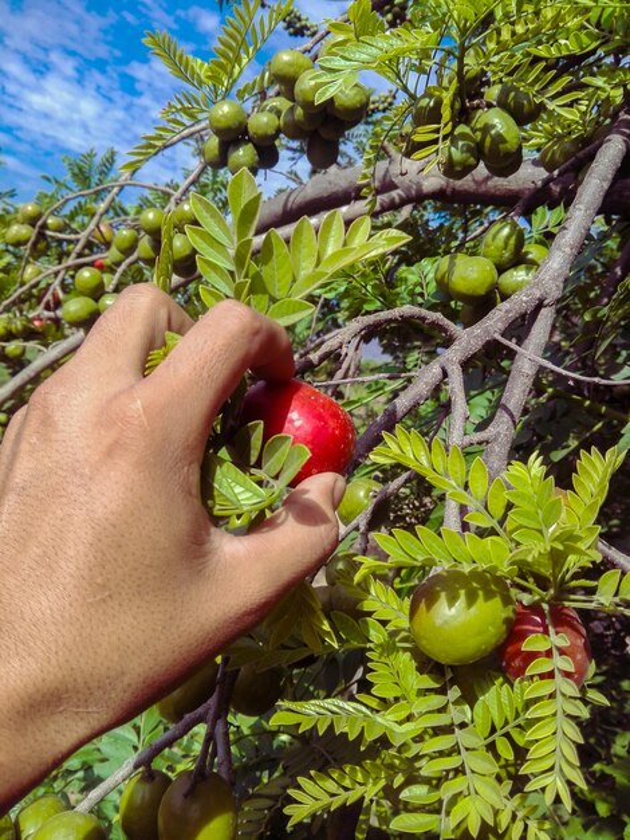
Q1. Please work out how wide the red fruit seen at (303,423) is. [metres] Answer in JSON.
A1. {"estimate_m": 0.034}

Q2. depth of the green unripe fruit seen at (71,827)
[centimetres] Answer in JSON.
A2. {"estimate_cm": 37.7}

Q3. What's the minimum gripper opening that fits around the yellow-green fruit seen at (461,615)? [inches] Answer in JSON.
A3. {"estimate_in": 1.4}

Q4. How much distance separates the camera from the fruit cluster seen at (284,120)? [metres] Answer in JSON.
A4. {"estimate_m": 0.685}

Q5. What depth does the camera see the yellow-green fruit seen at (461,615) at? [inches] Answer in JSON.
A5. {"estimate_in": 13.0}

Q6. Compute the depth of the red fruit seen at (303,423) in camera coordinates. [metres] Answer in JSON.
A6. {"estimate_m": 0.348}

